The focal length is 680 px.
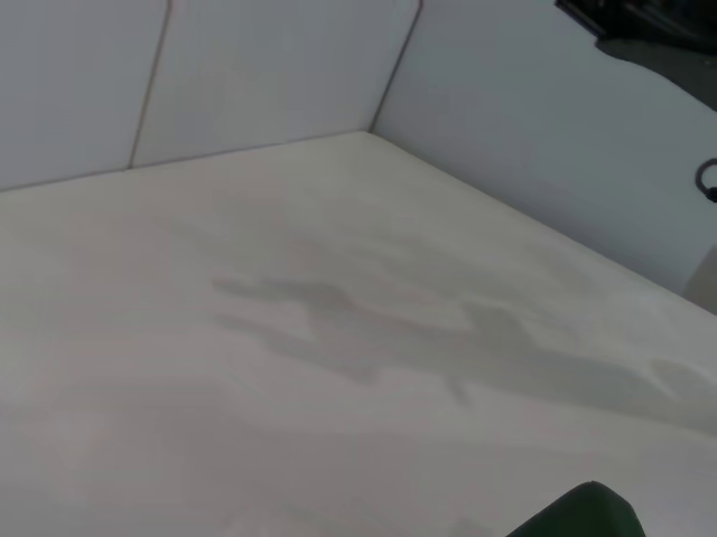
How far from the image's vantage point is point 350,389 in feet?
1.152

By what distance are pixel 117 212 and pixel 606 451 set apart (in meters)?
0.319

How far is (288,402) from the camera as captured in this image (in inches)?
12.79

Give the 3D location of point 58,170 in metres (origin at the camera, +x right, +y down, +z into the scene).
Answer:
(-0.171, -0.060, 0.404)

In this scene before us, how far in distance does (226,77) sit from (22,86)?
16.8cm

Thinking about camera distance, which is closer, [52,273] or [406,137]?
[52,273]

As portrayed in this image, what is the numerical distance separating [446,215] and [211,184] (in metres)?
0.234

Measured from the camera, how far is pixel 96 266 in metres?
0.359

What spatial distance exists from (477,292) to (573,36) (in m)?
0.309

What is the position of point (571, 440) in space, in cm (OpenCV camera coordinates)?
(12.5, 9.5, 38.9)

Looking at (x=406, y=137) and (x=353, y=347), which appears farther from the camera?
(x=406, y=137)

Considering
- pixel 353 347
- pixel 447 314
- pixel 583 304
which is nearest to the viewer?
pixel 353 347

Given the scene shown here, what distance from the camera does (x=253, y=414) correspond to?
0.308 m

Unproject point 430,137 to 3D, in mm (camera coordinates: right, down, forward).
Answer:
(87, -148, 745)

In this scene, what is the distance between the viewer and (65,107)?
0.381 m

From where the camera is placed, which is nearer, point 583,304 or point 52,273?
point 52,273

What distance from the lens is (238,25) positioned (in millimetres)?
471

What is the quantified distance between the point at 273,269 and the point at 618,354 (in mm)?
272

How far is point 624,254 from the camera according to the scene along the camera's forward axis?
701 mm

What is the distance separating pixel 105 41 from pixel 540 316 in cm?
35.2

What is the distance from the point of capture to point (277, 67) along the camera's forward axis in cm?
54.2

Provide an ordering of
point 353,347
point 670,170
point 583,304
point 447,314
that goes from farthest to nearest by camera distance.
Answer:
point 670,170 → point 583,304 → point 447,314 → point 353,347

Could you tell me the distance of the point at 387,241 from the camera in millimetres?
531
